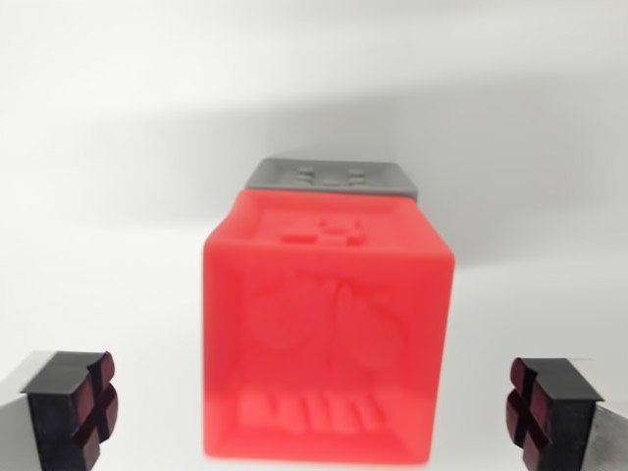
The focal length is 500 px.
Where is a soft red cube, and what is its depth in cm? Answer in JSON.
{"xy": [328, 285], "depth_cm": 10.8}
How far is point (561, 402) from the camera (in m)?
0.090
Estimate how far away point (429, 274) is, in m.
0.108
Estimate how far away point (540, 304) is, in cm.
22.0
